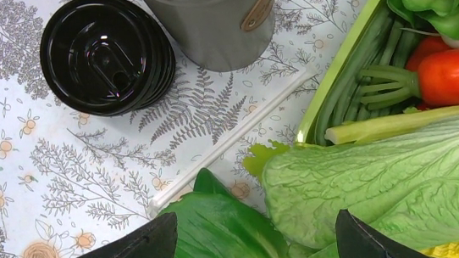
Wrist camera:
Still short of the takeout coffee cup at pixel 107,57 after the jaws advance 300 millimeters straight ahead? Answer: No
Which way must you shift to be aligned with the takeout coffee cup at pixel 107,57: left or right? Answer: Left
